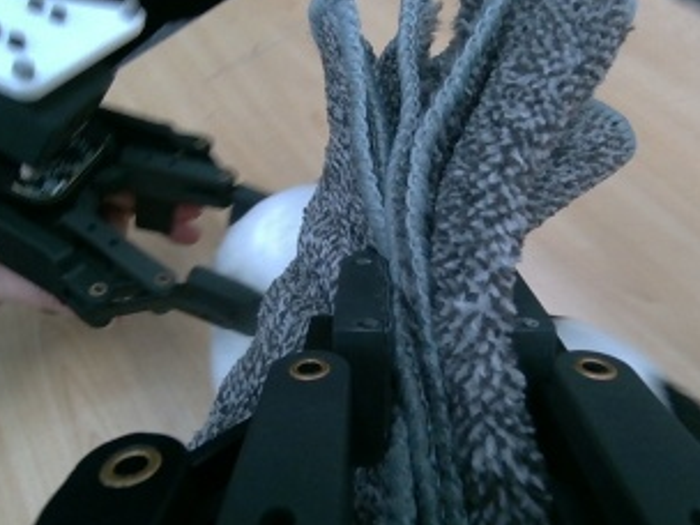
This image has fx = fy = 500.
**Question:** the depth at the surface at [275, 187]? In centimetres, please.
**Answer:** Approx. 33.7 cm.

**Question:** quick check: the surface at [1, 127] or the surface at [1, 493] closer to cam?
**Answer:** The surface at [1, 127].

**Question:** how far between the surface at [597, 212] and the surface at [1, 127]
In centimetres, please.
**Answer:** Approx. 28.0 cm.

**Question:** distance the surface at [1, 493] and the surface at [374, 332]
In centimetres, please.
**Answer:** Approx. 31.4 cm.

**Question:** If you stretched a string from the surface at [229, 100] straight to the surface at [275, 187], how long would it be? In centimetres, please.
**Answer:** Approx. 9.4 cm.

